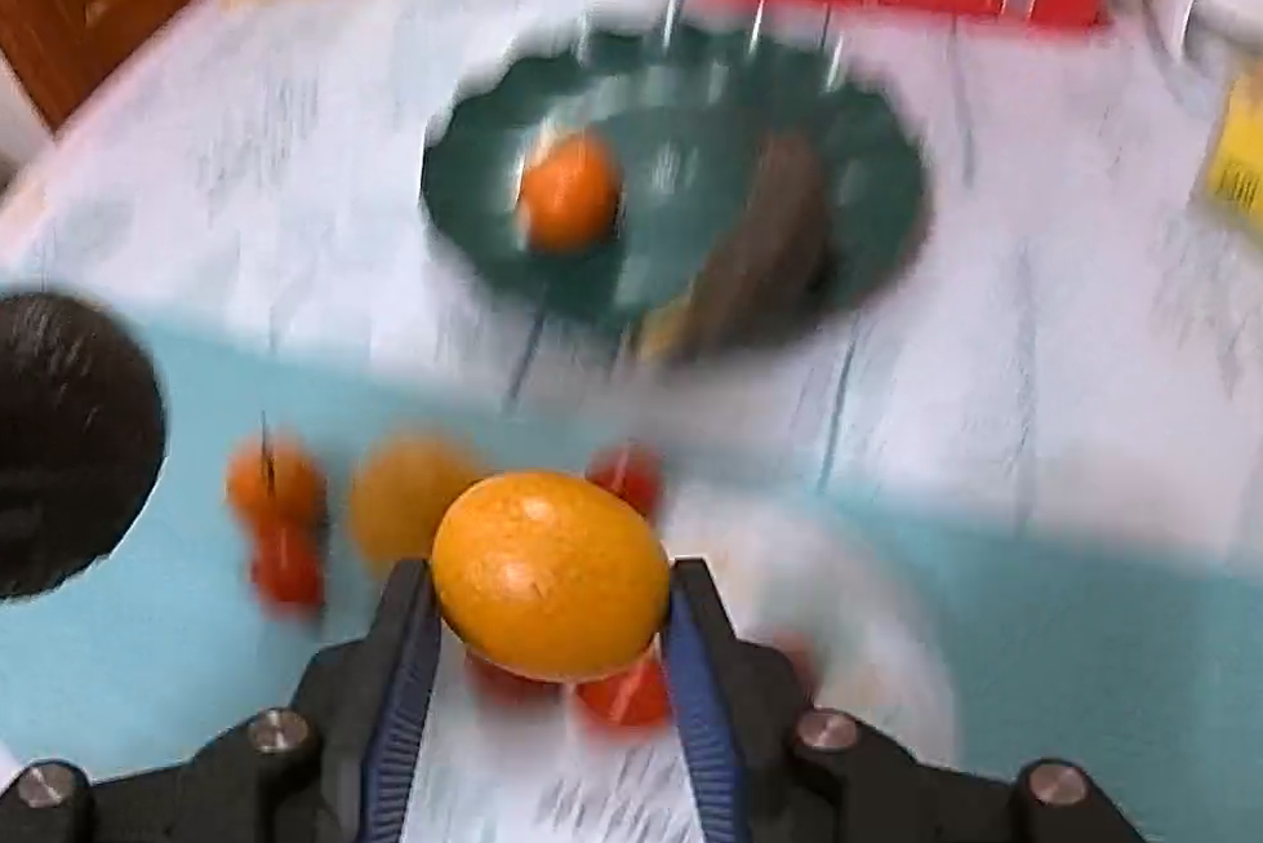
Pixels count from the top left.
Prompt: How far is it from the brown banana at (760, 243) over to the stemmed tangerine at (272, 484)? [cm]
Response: around 19.9 cm

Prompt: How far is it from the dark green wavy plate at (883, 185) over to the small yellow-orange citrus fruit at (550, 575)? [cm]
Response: around 29.8 cm

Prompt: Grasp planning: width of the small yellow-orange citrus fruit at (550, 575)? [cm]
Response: around 3.5 cm

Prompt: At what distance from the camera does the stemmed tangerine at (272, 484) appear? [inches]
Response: around 10.8 in

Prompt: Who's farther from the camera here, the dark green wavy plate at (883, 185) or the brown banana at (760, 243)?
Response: the dark green wavy plate

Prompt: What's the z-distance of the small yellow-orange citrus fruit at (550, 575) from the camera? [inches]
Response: around 4.1 in

